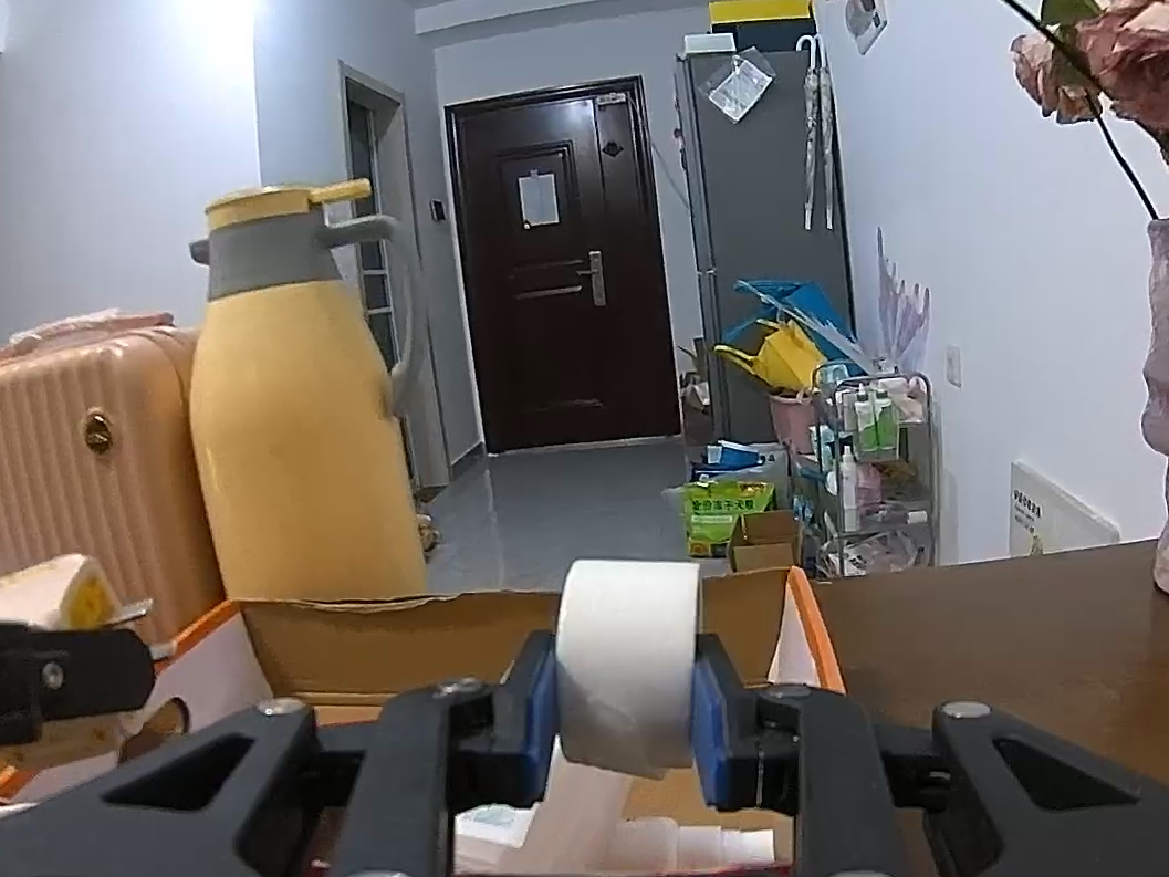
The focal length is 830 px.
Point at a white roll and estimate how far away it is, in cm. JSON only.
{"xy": [629, 620], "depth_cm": 13.4}
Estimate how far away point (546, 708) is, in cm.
11.4
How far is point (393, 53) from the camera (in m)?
3.848
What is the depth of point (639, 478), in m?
4.092
